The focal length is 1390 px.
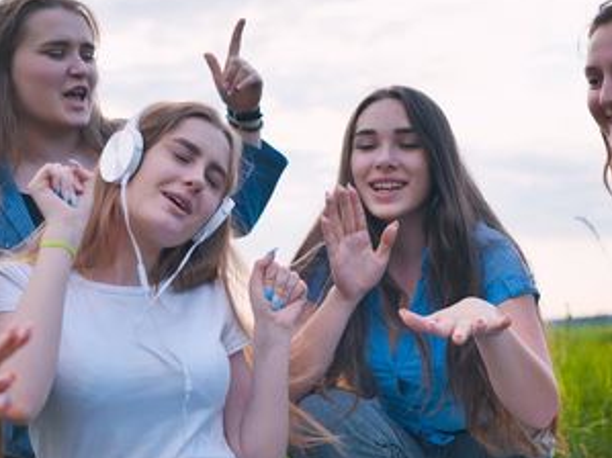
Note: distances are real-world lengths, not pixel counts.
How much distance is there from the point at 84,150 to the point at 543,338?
1.81 m

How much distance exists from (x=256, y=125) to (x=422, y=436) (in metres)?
1.37

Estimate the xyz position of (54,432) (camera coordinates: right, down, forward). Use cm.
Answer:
(-65, 52, 359)

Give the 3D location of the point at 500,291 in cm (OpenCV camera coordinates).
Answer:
(60, 19, 429)

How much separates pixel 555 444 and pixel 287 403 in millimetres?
1232

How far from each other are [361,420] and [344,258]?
0.51 metres

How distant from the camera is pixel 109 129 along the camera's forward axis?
5060 millimetres

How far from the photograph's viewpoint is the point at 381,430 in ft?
13.8

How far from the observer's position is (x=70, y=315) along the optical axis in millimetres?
3621

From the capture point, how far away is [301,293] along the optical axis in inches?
152

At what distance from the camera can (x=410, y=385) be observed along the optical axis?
4313 millimetres

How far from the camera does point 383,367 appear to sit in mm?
4327

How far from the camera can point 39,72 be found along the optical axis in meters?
4.91

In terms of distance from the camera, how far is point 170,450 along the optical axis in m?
3.56

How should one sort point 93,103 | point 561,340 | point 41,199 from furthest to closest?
point 561,340 > point 93,103 > point 41,199

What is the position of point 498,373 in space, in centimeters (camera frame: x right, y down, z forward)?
(54, 41, 392)

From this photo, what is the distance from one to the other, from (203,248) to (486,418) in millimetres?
1022

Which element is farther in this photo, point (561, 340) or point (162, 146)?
point (561, 340)

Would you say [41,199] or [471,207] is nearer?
[41,199]

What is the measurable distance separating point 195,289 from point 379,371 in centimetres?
74

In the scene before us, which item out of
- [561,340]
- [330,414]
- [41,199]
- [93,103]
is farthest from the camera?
[561,340]

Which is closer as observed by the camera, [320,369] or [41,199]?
[41,199]

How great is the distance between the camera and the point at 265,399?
12.4 feet
